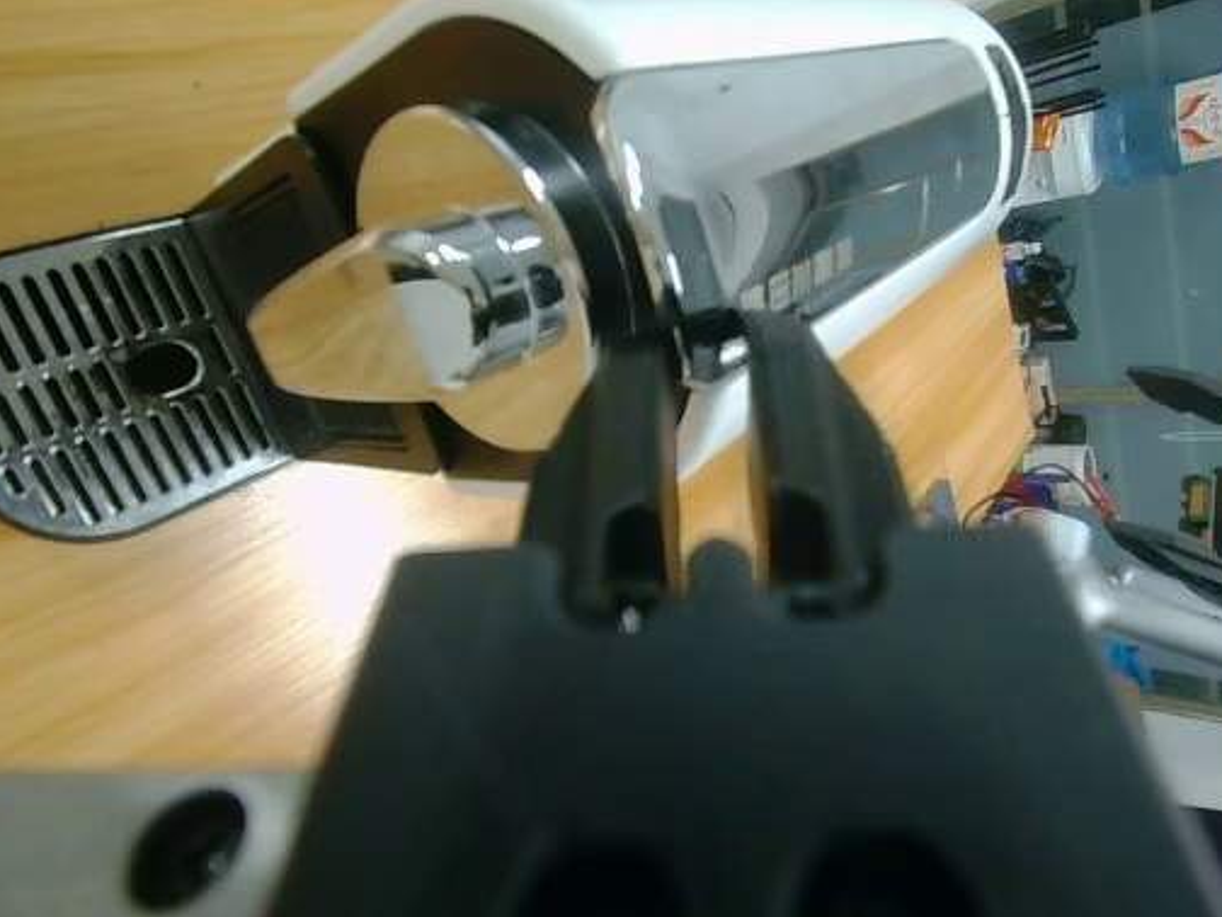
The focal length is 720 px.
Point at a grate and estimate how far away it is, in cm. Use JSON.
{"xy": [95, 401], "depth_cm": 20.0}
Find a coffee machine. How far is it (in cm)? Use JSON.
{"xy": [541, 171], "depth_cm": 11.3}
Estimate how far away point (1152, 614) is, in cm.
54.4
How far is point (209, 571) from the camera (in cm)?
24.2
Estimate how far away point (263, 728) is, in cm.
25.2
